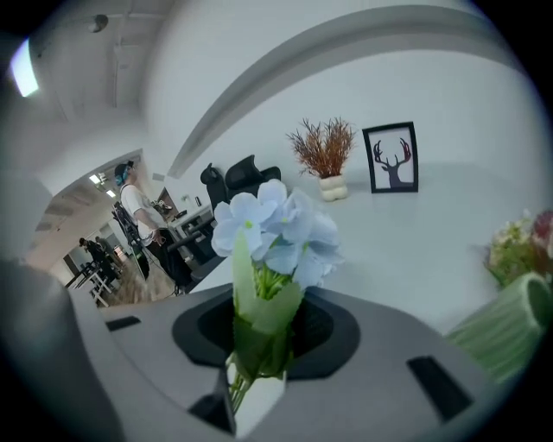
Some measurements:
[request] What distance separates the surface at column 347, row 202 from the camera?
[reply] 0.376 meters
[request] Straight-line distance, the surface at column 190, row 177 to the surface at column 349, row 138?
[reply] 1.965 meters
[request] Given 3 meters, is the surface at column 185, row 153 nearer the camera than that? Reply YES or NO.
[reply] YES
[request] Please verify whether the lens is less than 0.8 meters from the surface at column 190, row 177. Reply YES or NO.
[reply] NO
[request] Depth-wise, the surface at column 327, row 164 or the surface at column 249, row 186: which comes first?
[reply] The surface at column 327, row 164
[request] Is the camera more than 0.5 meters away from the surface at column 374, row 171? Reply YES or NO.
[reply] NO
